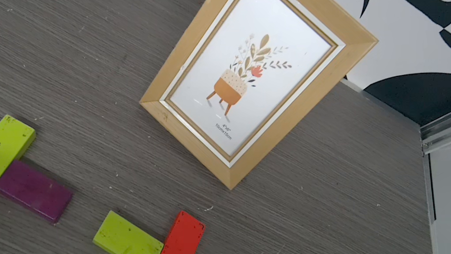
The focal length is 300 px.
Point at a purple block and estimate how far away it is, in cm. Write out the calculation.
Position in the image: (37, 192)
Edge pixels: (3, 173), (64, 208)
Apparent span = sqrt((64 - 3)^2 + (208 - 173)^2) = 70 px
Actual span: about 6.0 cm
Distance from the camera = focal length * actual span / apparent span = 300 * 6.0 / 70 = 25.7 cm
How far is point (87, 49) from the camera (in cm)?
36.4
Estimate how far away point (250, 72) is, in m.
0.30
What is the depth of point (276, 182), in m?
0.37
